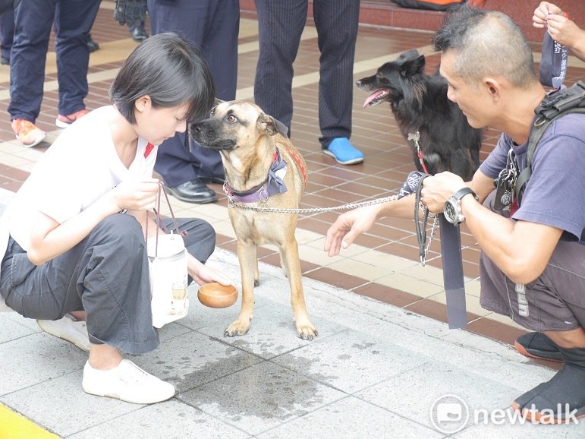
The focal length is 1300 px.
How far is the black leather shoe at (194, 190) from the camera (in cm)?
488.5
